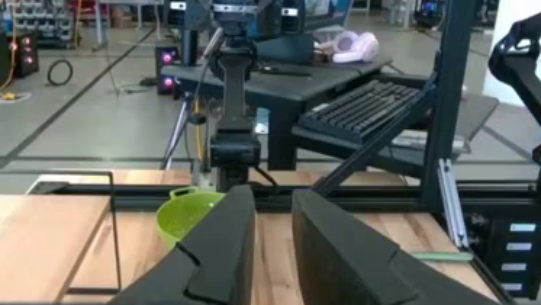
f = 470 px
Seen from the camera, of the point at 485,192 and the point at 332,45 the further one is the point at 332,45.
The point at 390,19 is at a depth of 4429 mm.
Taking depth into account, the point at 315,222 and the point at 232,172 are 585 mm apart.
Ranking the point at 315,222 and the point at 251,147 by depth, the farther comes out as the point at 251,147.
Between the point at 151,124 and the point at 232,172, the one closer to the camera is the point at 232,172.
